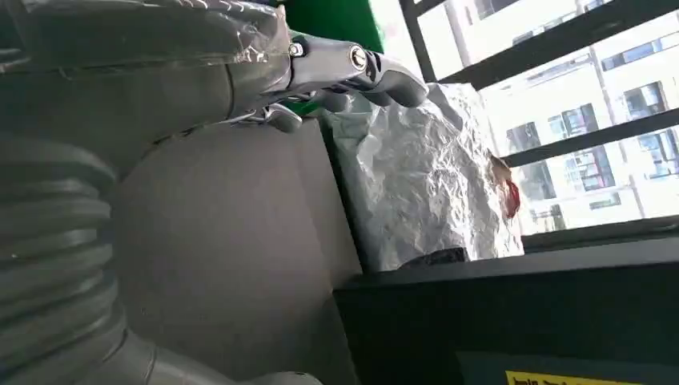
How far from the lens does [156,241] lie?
0.637 feet

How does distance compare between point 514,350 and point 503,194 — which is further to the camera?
point 503,194

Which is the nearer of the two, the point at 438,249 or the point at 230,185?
the point at 230,185

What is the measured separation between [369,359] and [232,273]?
137 millimetres

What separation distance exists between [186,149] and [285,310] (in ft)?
0.428

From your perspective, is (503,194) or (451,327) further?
(503,194)

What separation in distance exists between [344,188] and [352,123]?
69mm

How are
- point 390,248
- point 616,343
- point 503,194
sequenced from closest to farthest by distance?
point 616,343 → point 390,248 → point 503,194

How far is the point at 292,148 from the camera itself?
296 millimetres

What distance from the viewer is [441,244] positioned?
363 millimetres

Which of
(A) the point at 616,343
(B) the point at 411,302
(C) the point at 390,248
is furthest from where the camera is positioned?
(C) the point at 390,248

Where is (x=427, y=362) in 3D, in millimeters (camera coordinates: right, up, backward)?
(64, -122, -250)

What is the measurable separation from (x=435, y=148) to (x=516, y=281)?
0.708 ft

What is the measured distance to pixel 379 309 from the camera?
0.269 m

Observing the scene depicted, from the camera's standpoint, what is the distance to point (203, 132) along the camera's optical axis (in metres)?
0.234

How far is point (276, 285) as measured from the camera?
250 millimetres

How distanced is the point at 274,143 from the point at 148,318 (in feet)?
0.502

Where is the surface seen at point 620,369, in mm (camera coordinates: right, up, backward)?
(147, -92, -180)

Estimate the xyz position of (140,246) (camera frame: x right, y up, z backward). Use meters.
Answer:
(-0.108, -0.029, -0.187)

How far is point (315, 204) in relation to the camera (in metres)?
0.302

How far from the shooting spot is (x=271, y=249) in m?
0.254

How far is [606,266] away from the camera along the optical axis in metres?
0.178

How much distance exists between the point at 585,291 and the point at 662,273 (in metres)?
0.033
